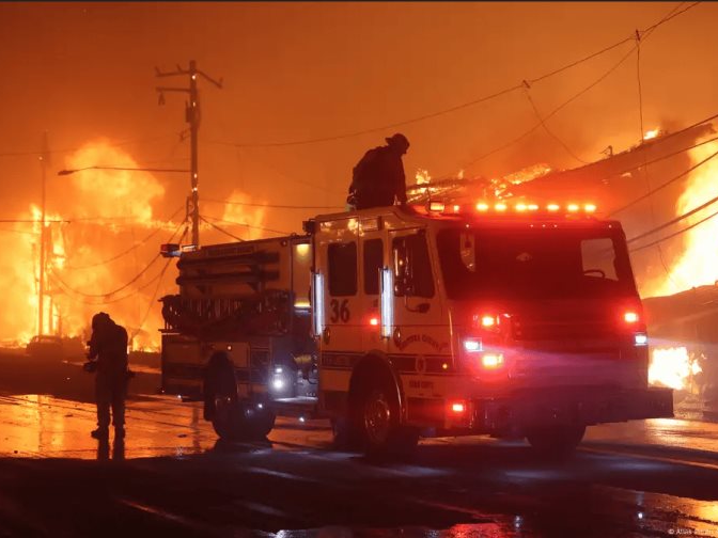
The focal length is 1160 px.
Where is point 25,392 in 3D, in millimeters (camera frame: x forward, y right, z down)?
(29968, -8490, 3141)

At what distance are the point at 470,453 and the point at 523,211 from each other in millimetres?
3392

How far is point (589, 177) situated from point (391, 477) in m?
33.8

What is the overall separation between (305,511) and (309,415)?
4433 mm

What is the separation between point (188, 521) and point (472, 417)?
3359 millimetres

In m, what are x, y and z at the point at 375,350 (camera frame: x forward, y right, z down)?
(12.91, 0.18, 0.91)

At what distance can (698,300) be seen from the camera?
94.5ft

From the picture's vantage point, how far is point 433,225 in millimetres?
12041

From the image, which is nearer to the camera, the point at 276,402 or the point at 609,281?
the point at 609,281

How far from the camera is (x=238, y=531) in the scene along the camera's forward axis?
8942mm

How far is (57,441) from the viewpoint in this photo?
54.5ft

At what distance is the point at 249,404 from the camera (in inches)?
613

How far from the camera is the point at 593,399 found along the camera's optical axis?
39.1ft

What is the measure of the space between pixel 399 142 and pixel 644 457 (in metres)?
4.77

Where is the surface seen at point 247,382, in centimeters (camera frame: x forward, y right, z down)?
(1560, -149, 152)

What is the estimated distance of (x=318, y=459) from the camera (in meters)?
13.8

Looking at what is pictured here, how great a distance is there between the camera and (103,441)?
1648cm

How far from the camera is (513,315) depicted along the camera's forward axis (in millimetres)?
11682

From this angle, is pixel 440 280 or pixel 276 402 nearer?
pixel 440 280

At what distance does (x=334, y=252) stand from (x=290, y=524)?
5.23 metres

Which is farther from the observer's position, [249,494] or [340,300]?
[340,300]

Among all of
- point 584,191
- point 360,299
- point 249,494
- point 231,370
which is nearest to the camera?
point 249,494

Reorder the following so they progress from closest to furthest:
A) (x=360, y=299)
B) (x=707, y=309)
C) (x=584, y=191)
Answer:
(x=360, y=299)
(x=707, y=309)
(x=584, y=191)
